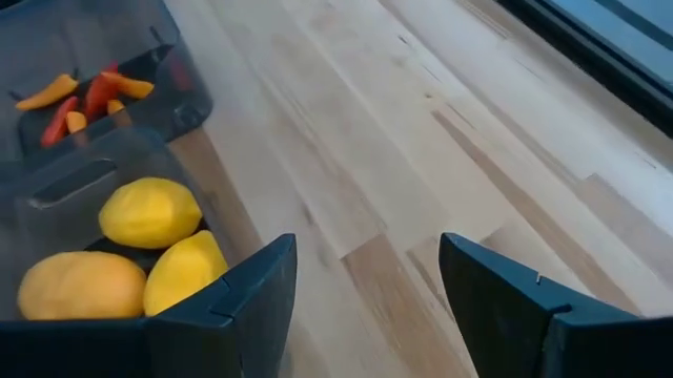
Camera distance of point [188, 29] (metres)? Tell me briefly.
Looks like 0.374 m.
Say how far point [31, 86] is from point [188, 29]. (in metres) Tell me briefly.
It's about 0.162 m.
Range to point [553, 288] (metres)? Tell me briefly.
0.069 m, roughly.
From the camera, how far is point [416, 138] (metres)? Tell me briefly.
Point [416, 138] sits about 0.291 m away.
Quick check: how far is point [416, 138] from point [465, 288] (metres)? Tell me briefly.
Around 0.216 m.
